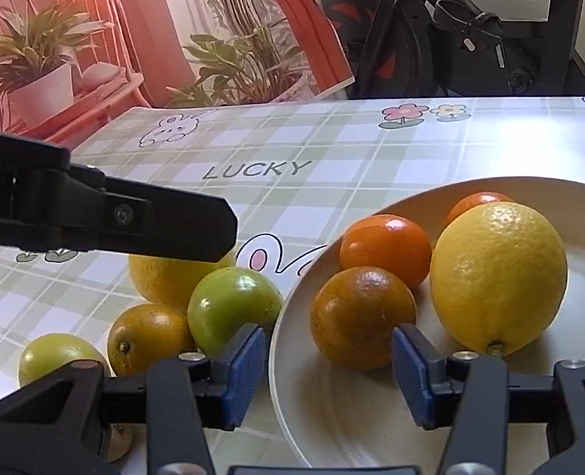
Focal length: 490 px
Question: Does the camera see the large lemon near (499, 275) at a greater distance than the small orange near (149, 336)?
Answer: Nope

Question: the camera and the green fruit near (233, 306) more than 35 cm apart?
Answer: Nope

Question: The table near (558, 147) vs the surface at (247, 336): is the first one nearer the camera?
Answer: Nope

